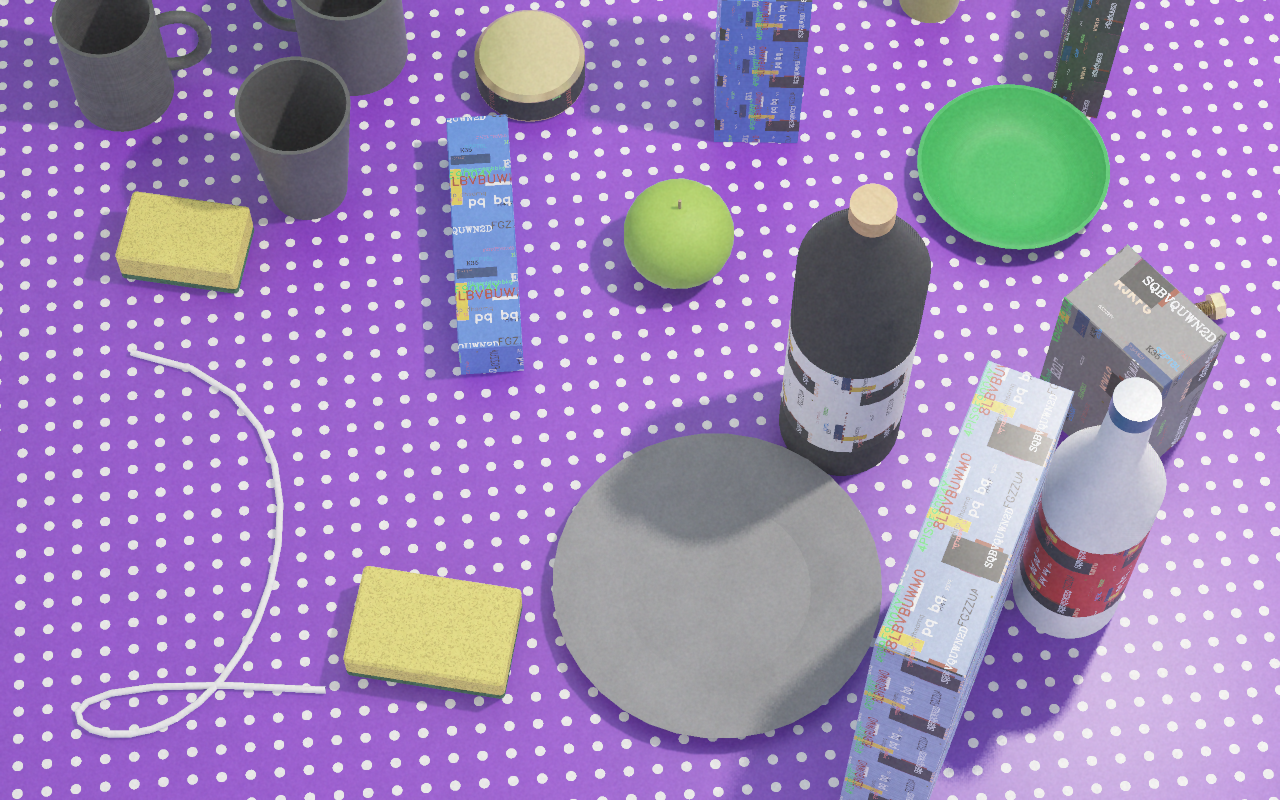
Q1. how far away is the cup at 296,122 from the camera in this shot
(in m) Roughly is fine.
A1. I'd say 2.0 meters.

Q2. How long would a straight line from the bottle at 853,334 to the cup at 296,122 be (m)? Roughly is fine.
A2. roughly 0.5 meters

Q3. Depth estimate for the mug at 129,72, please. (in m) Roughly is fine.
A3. Estimated at 2.0 meters.

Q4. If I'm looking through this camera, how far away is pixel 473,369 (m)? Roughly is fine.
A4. I'd estimate 2.0 meters.

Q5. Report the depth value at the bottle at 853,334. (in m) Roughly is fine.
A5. The depth is 1.8 meters.

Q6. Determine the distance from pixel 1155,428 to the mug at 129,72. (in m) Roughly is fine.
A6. Approximately 0.8 meters.

